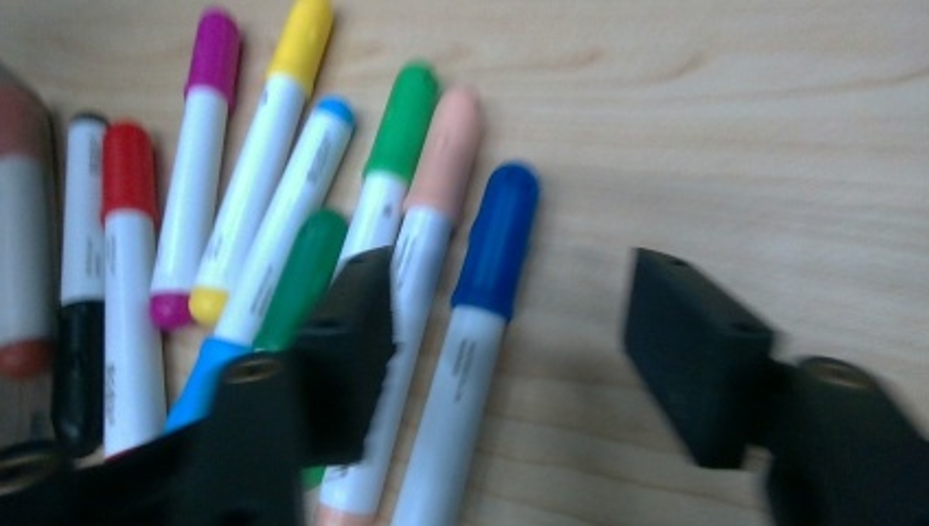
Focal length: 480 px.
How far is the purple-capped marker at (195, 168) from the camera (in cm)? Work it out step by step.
True span ≈ 1.5 cm
Endpoints: (174, 165), (217, 172)
Apparent span = √((217 - 174)² + (172 - 165)²) = 44 px
Distance from the camera = focal length · true span / apparent span = 480 · 1.5 / 44 = 16.4 cm
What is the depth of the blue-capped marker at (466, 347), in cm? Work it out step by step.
True span ≈ 1.4 cm
Endpoints: (444, 341), (495, 355)
Apparent span = √((495 - 444)² + (355 - 341)²) = 53 px
Distance from the camera = focal length · true span / apparent span = 480 · 1.4 / 53 = 12.7 cm
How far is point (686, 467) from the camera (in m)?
0.11
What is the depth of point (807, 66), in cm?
14.7
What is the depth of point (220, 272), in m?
0.15
